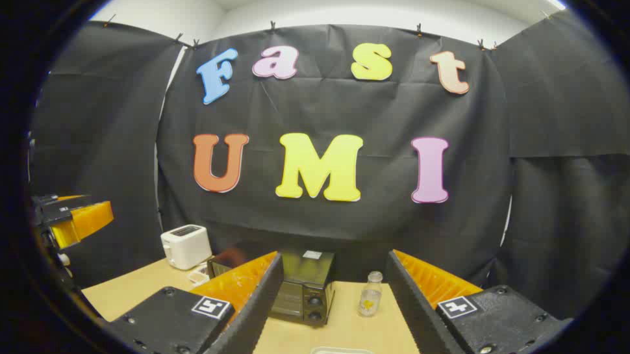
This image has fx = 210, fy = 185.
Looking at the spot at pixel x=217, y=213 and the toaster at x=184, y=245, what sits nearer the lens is the toaster at x=184, y=245.
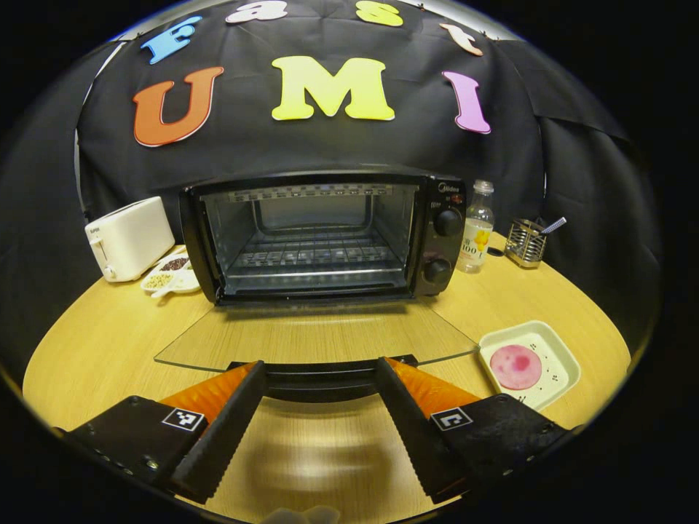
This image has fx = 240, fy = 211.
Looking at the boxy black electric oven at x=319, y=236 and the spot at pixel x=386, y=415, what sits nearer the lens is the spot at pixel x=386, y=415.
